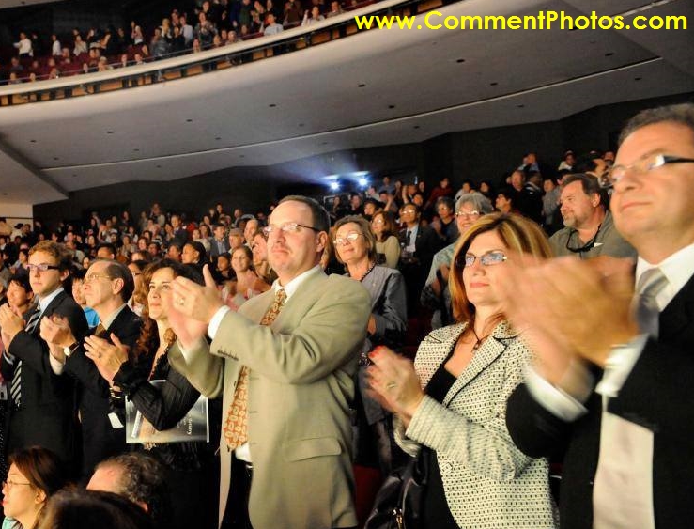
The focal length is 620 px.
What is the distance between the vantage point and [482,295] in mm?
1413

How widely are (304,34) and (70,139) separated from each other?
5.56 metres

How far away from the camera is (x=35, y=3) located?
13469 millimetres

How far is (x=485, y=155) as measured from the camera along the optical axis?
36.7 ft

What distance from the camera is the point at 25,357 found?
243 centimetres

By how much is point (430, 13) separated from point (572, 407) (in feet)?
24.4

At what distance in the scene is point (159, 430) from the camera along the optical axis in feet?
6.29

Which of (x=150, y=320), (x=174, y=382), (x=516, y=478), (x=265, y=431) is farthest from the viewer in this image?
(x=150, y=320)

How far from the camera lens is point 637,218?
0.88 m

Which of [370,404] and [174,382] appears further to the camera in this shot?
[370,404]

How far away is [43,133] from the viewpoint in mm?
11532

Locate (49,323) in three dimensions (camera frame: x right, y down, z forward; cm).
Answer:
(-107, 21, 222)

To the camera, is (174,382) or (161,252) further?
(161,252)

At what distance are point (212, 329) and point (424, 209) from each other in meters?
6.39

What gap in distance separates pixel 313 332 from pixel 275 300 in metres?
0.30

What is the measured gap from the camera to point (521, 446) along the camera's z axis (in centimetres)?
103

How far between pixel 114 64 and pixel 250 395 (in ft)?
35.0

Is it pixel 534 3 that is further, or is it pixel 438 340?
pixel 534 3

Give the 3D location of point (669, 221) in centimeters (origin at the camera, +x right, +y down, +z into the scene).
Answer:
(45, -6, 86)

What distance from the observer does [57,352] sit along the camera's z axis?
2389 mm

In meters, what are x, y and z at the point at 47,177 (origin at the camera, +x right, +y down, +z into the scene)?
(-6.74, -1.97, 13.92)

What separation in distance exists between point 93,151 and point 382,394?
12.7 metres

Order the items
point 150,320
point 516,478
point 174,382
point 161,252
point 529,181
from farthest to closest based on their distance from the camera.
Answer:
1. point 161,252
2. point 529,181
3. point 150,320
4. point 174,382
5. point 516,478
